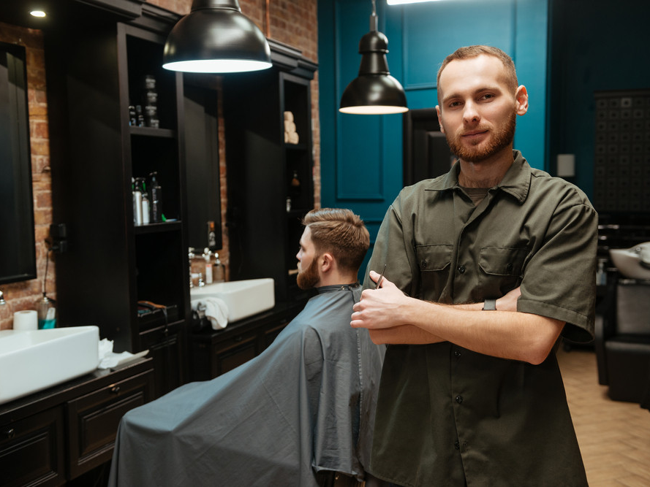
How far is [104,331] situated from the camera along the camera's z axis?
3125mm

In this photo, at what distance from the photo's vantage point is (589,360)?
586cm

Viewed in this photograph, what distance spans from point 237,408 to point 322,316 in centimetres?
46

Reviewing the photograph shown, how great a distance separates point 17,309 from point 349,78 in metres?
3.87

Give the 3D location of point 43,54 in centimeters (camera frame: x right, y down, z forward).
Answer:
(-141, -95, 310)

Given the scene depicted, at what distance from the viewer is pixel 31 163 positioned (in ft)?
9.88

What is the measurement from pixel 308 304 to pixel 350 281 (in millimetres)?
205

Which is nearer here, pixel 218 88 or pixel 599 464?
pixel 599 464

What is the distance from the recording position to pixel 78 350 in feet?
8.32

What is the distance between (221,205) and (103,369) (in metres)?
2.03

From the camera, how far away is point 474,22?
5.47 metres

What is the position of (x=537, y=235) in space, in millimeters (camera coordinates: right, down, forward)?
(449, -17, 1332)

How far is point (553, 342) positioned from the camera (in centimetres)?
129

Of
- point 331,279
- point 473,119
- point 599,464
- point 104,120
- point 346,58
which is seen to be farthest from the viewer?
point 346,58

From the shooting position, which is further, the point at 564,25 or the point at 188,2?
the point at 564,25

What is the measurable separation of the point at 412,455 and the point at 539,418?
0.29 meters

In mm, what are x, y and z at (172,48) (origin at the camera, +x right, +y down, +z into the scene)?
(-614, -785, 2495)

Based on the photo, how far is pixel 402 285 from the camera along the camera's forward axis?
4.82 ft

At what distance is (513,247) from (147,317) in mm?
2386

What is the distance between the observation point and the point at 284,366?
87.9 inches

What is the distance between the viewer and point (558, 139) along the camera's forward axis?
6.68 m

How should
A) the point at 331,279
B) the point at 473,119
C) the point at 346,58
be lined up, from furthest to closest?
the point at 346,58 > the point at 331,279 > the point at 473,119

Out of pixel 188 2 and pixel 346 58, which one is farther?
pixel 346 58
